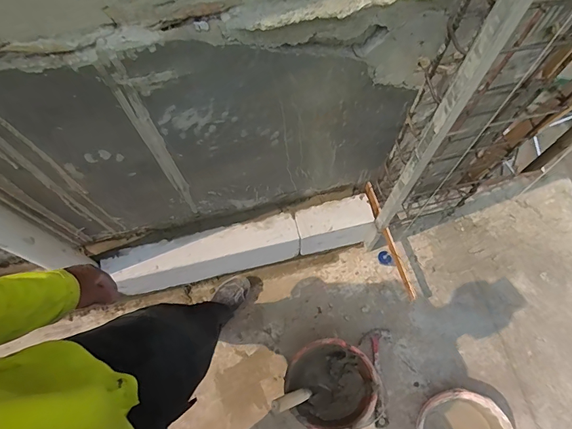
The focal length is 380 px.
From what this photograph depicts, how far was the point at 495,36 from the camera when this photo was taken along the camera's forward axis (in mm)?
506

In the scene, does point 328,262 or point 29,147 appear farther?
point 328,262

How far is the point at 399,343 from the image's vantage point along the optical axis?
1289mm

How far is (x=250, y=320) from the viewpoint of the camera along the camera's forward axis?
1328 millimetres

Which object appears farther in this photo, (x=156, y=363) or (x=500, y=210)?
(x=500, y=210)

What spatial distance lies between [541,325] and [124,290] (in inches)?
56.64

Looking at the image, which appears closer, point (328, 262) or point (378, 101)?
point (378, 101)

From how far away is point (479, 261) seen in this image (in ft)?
4.63

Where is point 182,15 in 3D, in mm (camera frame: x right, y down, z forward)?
(-158, -305, 583)

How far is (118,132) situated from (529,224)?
1542 mm

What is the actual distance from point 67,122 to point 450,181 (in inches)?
47.52

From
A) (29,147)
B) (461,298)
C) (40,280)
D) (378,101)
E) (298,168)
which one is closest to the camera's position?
(40,280)

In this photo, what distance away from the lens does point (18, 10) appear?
1.705 ft

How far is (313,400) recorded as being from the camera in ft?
3.79

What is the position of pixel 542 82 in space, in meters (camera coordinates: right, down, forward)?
(0.598, -0.308, 0.888)

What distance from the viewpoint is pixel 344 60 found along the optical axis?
70.5 centimetres

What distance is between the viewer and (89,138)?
75.2 cm

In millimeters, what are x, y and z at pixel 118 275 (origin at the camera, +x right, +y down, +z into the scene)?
(-512, 187, 1165)

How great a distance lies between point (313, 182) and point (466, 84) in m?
0.61

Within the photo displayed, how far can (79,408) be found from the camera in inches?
12.07

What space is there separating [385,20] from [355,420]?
3.264 ft

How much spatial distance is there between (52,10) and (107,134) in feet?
0.84

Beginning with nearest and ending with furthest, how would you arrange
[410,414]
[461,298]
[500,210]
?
[410,414], [461,298], [500,210]
